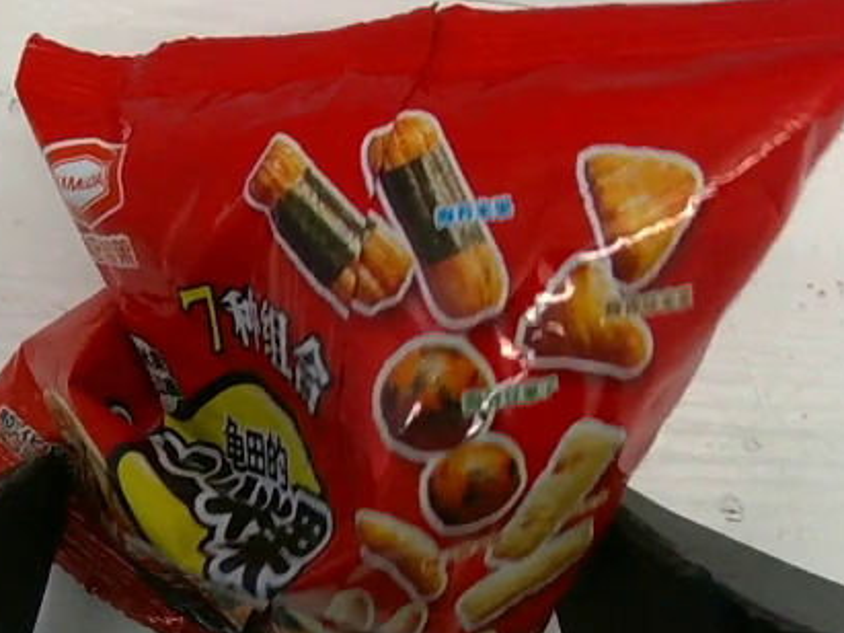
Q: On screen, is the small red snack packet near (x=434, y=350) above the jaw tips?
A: yes
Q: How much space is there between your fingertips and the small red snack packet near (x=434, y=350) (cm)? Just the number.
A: 7.7
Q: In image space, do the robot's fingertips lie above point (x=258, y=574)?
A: yes
